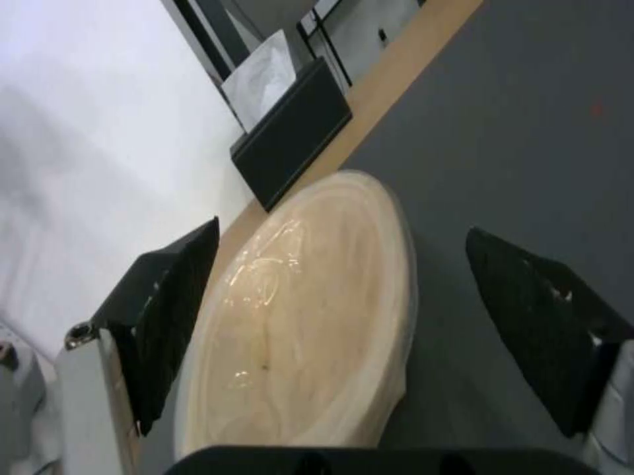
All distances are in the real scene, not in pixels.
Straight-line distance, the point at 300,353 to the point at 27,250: 65.0 centimeters.
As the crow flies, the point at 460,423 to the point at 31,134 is 73.1 centimeters.
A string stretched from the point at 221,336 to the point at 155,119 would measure 50.1 centimeters.
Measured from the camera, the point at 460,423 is 15.2 centimeters away.
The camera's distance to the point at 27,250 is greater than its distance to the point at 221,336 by 36.7 centimeters.
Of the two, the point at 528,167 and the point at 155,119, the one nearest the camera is the point at 528,167.
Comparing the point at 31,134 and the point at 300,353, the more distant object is the point at 31,134.
